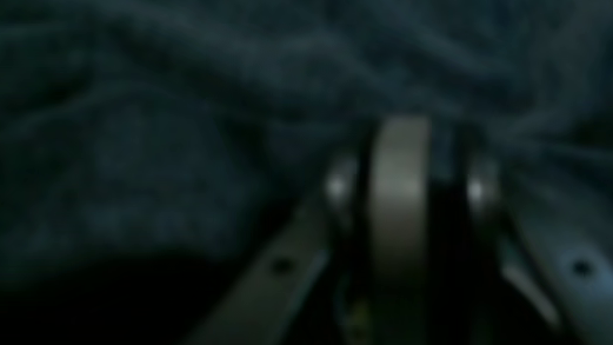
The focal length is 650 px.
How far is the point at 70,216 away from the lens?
0.130 m

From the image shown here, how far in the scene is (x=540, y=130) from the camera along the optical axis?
152 millimetres

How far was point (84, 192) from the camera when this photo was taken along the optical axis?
13.3cm

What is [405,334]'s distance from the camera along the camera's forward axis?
9.9 cm

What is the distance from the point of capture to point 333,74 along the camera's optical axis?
15.4 centimetres

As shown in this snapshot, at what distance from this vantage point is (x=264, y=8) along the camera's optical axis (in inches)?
6.43

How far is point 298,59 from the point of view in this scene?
155 mm

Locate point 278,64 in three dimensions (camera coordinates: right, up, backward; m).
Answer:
(-0.005, 0.024, -0.154)

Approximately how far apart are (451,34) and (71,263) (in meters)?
0.102

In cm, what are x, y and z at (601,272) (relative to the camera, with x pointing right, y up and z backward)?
(3.6, -1.2, -7.4)

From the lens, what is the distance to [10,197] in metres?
0.133

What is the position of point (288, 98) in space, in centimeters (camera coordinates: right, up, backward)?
(-0.3, 1.6, -15.0)

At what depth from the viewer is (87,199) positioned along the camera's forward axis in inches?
5.20
